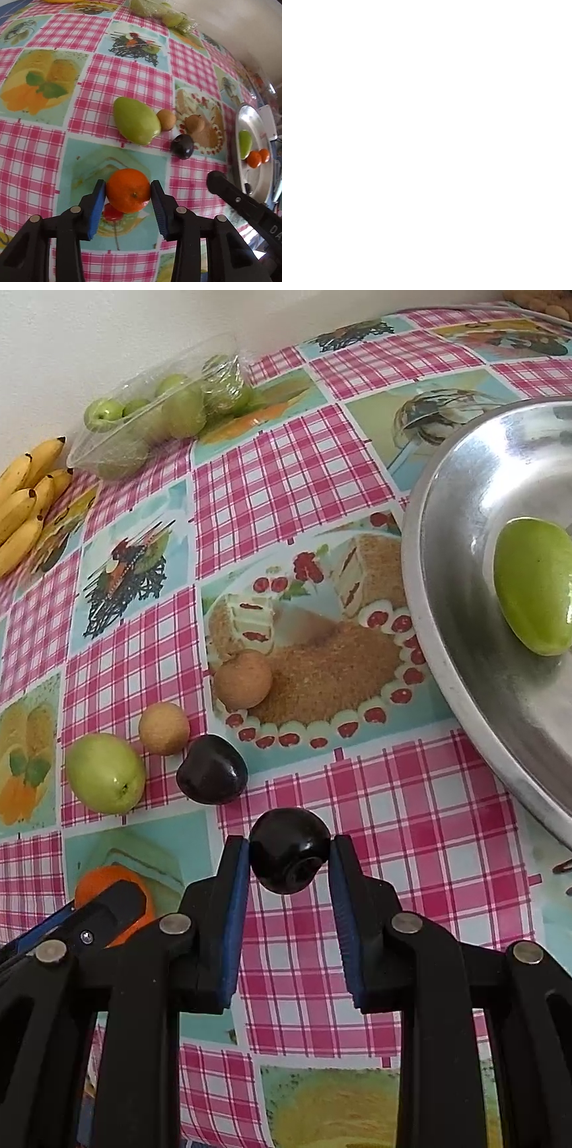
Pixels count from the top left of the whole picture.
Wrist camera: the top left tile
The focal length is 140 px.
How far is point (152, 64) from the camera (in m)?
0.188
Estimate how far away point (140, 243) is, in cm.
12.9
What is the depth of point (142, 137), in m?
0.128
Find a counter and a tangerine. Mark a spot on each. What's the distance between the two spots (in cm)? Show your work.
Counter: pixel (10, 145), depth: about 11.4 cm
Tangerine: pixel (128, 190), depth: about 10.8 cm
Offset across the image: about 13.3 cm
Depth offset = 11.4 - 10.8 = 0.6 cm
Distance = sqrt(offset across the image^2 + depth offset^2) = sqrt(13.3^2 + 0.6^2) = 13.3 cm
